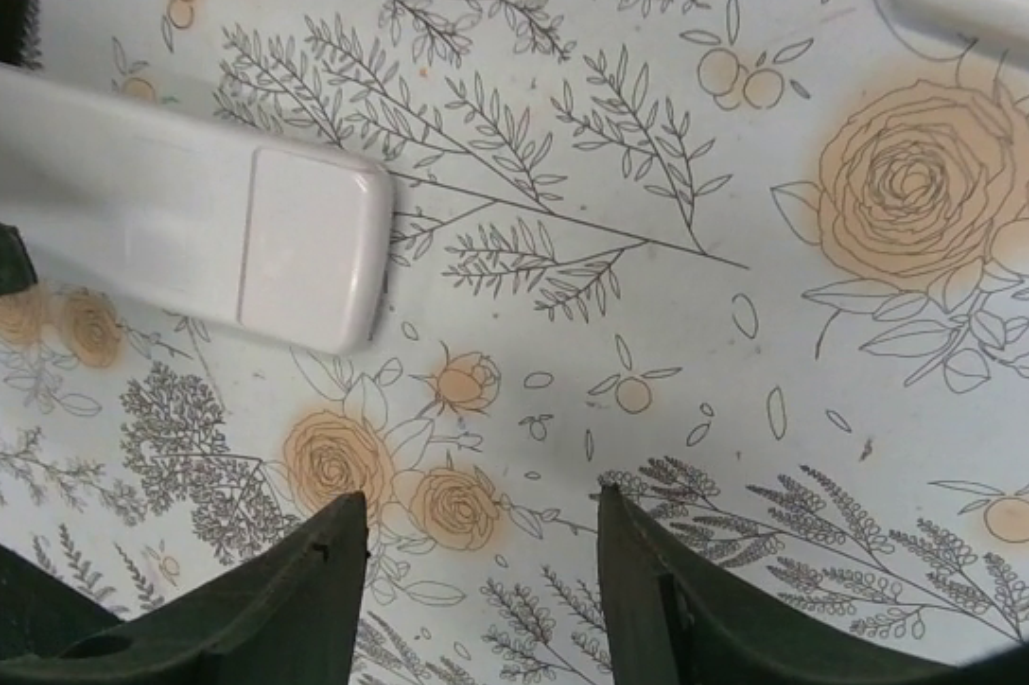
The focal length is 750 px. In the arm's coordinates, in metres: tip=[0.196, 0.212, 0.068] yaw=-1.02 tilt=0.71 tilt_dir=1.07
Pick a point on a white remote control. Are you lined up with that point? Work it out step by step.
White remote control: pixel (1028, 0)
Where the gripper would land if it went straight down: (568, 433)
Error right in the image ≈ 0.085 m
Error up in the image ≈ 0.093 m
Image right, in the arm's axes = (cos(yaw), sin(yaw)) = (cos(-1.02), sin(-1.02)) = (0.523, -0.852)
Image up, in the arm's axes = (-sin(yaw), cos(yaw)) = (0.852, 0.523)
Move = error right × image right + error up × image up = 0.085 × (0.523, -0.852) + 0.093 × (0.852, 0.523) = (0.124, -0.024) m
Goal = tip + move = (0.196, 0.212) + (0.124, -0.024) = (0.320, 0.188) m
Length of the move = √(0.124² + (-0.024)²) = 0.126 m
Lined up (within 0.02 m)? 0.126 ≥ 0.02, so no
